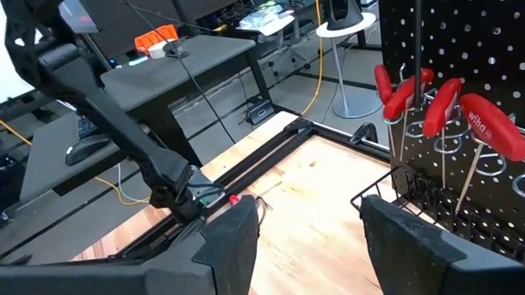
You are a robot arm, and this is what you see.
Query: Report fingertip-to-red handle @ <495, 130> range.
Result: 0.18m
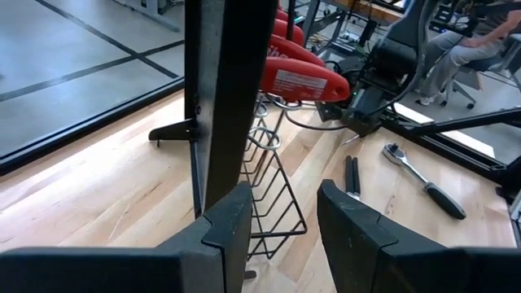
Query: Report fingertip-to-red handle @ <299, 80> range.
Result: 0.09m
